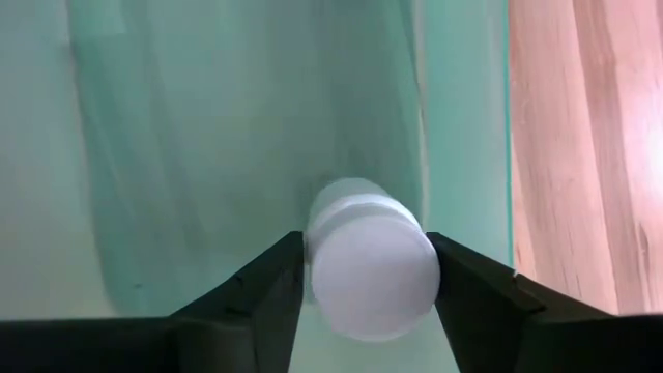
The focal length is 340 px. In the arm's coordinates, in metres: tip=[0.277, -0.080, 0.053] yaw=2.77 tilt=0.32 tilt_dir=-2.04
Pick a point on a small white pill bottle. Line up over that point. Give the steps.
Small white pill bottle: at (370, 275)
Spot straight below the gripper: (370, 243)
Error right in the image ~ -0.002 m
Error up in the image ~ -0.004 m
Image right, in the arm's axes = (cos(yaw), sin(yaw)) = (cos(2.77), sin(2.77)) = (-0.932, 0.363)
Image up, in the arm's axes = (-sin(yaw), cos(yaw)) = (-0.363, -0.932)
Move = error right * image right + error up * image up = -0.002 * (-0.932, 0.363) + (-0.004) * (-0.363, -0.932) = (0.003, 0.003) m
New position = tip + move = (0.277, -0.080) + (0.003, 0.003) = (0.280, -0.077) m
Distance to move = sqrt(0.003**2 + 0.003**2) = 0.004 m
Already lined up (within 0.02 m)? 0.004 < 0.02, so yes
